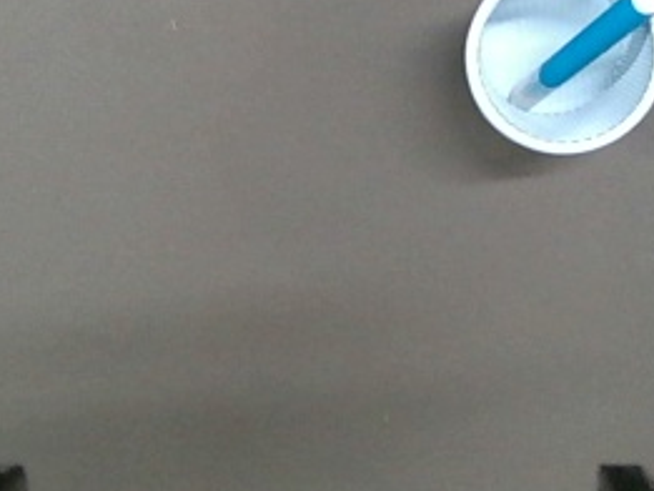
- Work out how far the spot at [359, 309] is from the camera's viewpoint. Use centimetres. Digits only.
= 57.8
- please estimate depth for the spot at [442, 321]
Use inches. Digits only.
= 22.6
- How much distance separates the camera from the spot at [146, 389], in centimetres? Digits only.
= 60.7
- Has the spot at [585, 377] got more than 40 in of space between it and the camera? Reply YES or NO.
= NO
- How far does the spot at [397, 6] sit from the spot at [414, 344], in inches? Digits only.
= 7.8
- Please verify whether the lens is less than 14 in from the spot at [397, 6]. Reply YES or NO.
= NO
